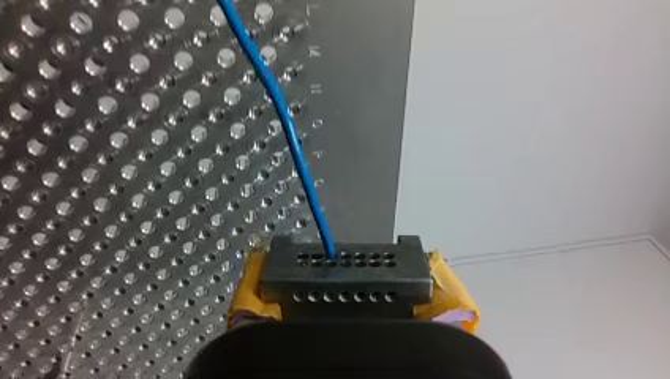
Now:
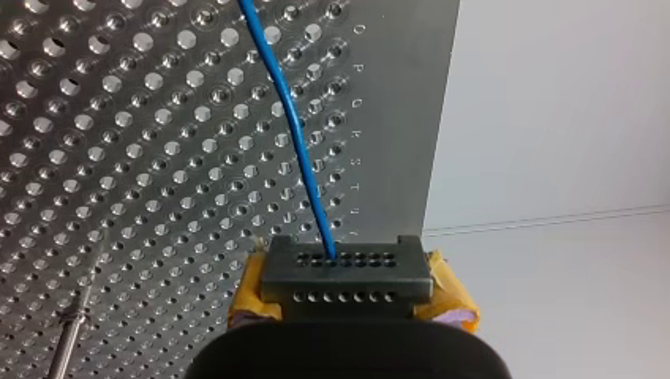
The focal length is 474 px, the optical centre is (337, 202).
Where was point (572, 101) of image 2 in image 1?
[545, 138]
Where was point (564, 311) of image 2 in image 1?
[547, 343]
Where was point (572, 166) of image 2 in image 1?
[549, 199]
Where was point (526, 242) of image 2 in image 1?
[508, 274]
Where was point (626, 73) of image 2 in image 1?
[595, 111]
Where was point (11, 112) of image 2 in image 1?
out of view
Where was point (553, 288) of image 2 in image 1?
[536, 320]
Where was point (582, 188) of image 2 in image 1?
[559, 220]
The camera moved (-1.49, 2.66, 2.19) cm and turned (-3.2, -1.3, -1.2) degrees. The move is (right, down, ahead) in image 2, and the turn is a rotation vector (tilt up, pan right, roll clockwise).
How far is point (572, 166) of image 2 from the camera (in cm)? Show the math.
Same point in image 1: (549, 199)
Lens distortion: small
With the camera's turn undone = (549, 199) rotated by (3.2, 1.3, 1.2) degrees = (563, 177)
Shift in y = 177 - 166 = 11 px
Pixels from centre = 177 - 202 = -25 px
Depth = (focal length · move down - pixels from centre · move ahead) / shift = (474 · 2.66 - (-25) · 2.19) / 11 = (1260.84 - (-54.75)) / 11 = 1315.59 / 11 = 119.6 cm
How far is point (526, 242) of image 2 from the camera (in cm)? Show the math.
Same point in image 1: (508, 274)
Lens distortion: small
With the camera's turn undone = (508, 274) rotated by (3.2, 1.3, 1.2) degrees = (518, 251)
Shift in y = 251 - 242 = 9 px, too small to triangulate
Depth by eye ≈ 126.9 cm
